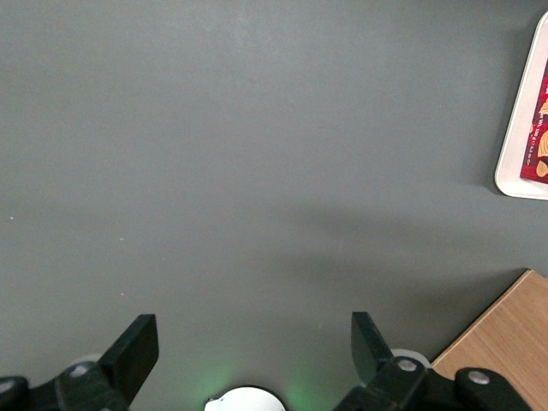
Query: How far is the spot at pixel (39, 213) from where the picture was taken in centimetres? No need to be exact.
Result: approx. 58 centimeters
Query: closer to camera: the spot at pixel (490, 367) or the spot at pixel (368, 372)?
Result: the spot at pixel (368, 372)
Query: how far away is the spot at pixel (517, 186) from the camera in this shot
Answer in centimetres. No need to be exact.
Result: approx. 51 centimeters
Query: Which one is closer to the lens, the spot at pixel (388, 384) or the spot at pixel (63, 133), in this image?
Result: the spot at pixel (388, 384)
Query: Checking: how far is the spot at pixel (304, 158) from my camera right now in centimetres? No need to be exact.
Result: approx. 52 centimeters
